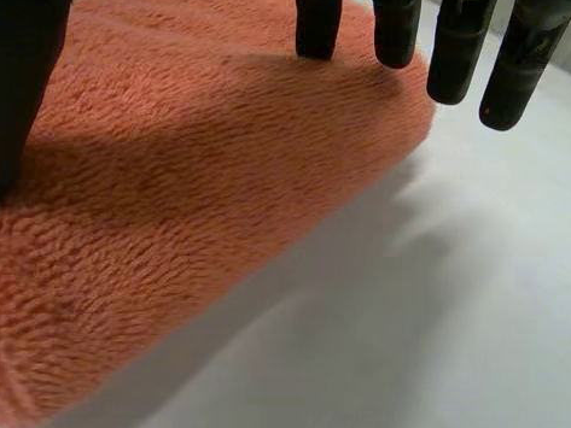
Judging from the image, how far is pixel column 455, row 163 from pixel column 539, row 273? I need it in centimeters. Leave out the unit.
8.4
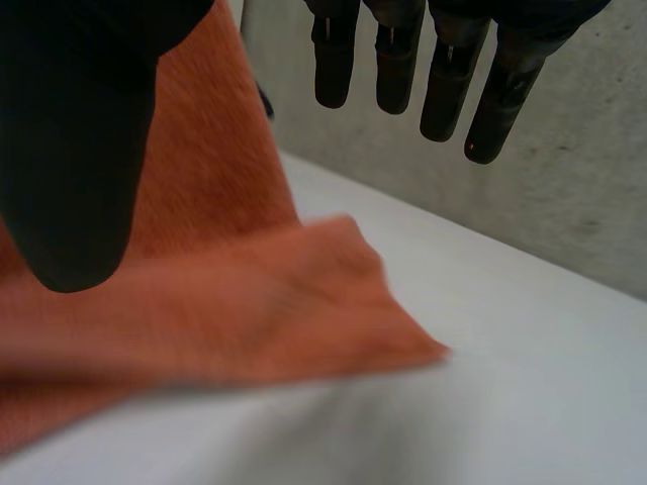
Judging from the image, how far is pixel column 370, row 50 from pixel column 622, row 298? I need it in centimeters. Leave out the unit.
57.5
